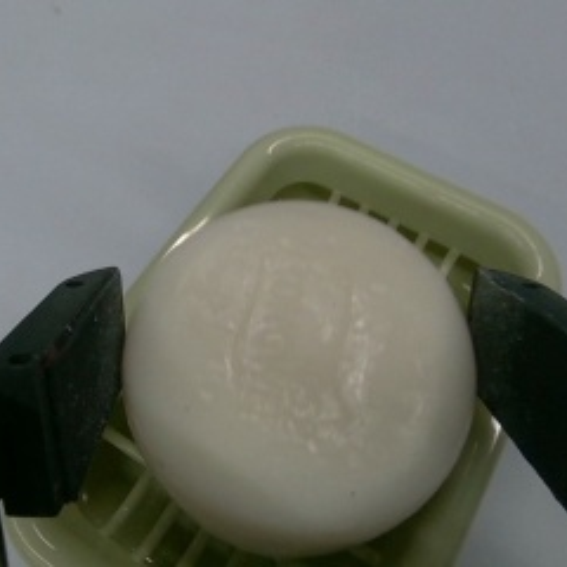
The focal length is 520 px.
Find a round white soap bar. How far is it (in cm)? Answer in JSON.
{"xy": [298, 365], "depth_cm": 7.6}
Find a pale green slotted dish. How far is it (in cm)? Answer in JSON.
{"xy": [126, 525], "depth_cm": 11.1}
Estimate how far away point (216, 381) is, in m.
0.076
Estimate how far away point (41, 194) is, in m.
0.172
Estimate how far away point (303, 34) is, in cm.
20.2
